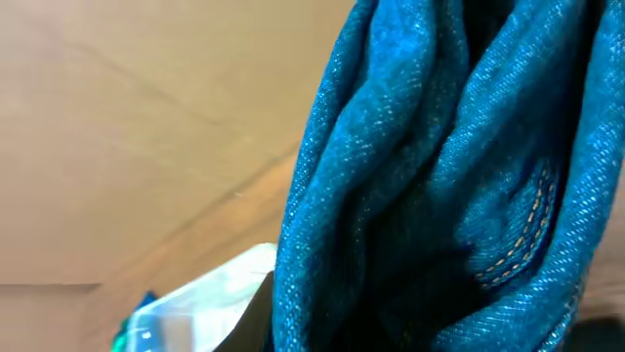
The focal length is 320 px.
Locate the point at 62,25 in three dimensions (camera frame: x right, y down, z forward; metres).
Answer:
(-0.299, -0.180, 0.381)

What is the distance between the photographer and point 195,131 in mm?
574

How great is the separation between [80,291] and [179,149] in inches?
33.20

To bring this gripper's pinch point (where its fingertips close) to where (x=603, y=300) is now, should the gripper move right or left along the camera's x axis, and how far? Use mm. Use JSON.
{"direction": "right", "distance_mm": 302}

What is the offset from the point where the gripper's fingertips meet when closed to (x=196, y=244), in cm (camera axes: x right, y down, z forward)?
(-27.9, 13.8, 68.6)

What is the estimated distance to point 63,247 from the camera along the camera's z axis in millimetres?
796

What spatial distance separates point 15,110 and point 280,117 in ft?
1.303

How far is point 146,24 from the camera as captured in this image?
40.2 cm

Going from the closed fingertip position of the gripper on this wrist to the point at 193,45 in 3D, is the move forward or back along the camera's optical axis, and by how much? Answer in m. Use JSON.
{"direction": "forward", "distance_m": 0.348}

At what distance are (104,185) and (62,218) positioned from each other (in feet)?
0.530

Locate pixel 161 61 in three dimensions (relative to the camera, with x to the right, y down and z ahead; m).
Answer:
(-0.212, -0.162, 0.450)

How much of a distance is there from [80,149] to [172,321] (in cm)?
38.2

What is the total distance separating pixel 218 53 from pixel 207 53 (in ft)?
0.049

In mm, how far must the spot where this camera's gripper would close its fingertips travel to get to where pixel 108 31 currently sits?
451

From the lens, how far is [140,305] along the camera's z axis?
33.44 inches

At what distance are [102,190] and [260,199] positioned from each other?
32.4 cm

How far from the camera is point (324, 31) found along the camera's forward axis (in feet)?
1.534

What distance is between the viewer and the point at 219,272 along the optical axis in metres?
0.490

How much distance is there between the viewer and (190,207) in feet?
2.537

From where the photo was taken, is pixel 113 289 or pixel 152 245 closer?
pixel 152 245

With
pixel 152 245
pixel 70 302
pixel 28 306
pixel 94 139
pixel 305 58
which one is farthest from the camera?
pixel 70 302

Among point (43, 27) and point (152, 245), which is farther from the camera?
point (152, 245)

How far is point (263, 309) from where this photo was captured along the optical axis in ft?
0.223

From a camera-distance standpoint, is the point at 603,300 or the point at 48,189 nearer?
the point at 603,300

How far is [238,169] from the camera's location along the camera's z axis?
2.264ft

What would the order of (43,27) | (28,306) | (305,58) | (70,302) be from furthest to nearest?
(70,302), (28,306), (305,58), (43,27)

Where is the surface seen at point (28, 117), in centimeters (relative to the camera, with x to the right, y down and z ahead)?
(-42.2, -8.5, 47.1)
